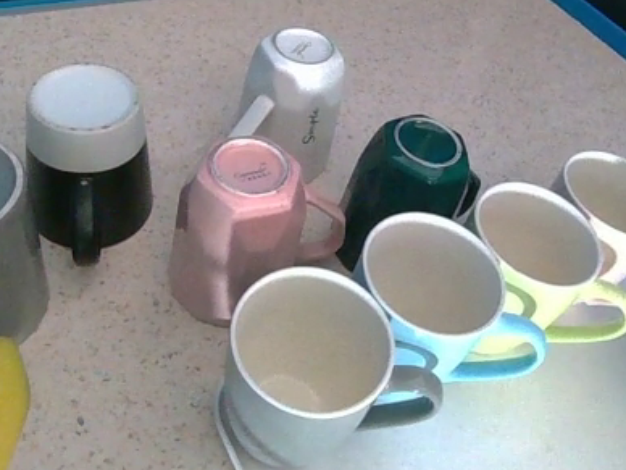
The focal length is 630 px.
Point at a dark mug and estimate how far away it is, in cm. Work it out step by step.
Location: (87, 168)
Edge pixels: (77, 64), (97, 259)
Size in the image = √((97 - 77)² + (259 - 64)²) = 196 px
True size ≈ 12.6 cm
Distance from the camera = focal length × true size / size in the image = 630 × 12.6 / 196 = 40.5 cm
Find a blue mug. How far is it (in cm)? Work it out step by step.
Location: (434, 278)
Edge pixels: (387, 220), (490, 378)
Size in the image = √((490 - 387)² + (378 - 220)²) = 189 px
True size ≈ 11.2 cm
Distance from the camera = focal length × true size / size in the image = 630 × 11.2 / 189 = 37.3 cm
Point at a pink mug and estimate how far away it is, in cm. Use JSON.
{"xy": [246, 202], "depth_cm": 35.0}
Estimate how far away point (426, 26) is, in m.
0.745
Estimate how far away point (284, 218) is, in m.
0.363
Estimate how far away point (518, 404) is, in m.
0.414
